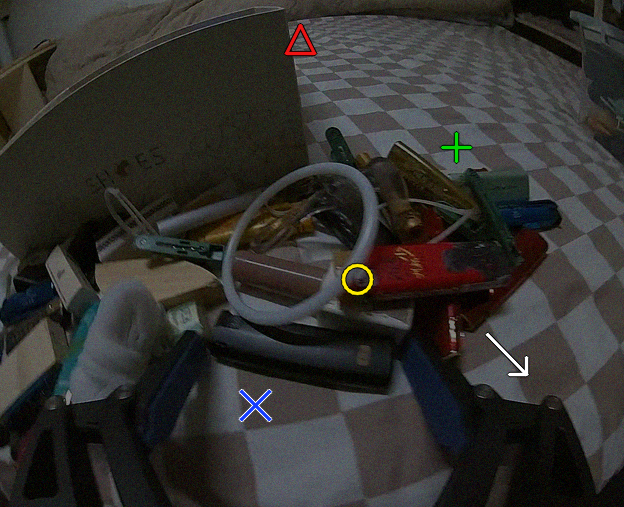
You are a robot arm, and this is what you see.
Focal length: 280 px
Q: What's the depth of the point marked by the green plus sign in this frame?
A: 7.6 inches
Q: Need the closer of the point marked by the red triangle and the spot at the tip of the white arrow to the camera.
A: The spot at the tip of the white arrow
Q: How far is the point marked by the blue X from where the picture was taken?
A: 3.9 inches
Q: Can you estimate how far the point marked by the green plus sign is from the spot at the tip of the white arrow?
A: 6.9 inches
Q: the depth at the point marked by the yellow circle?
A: 3.9 inches
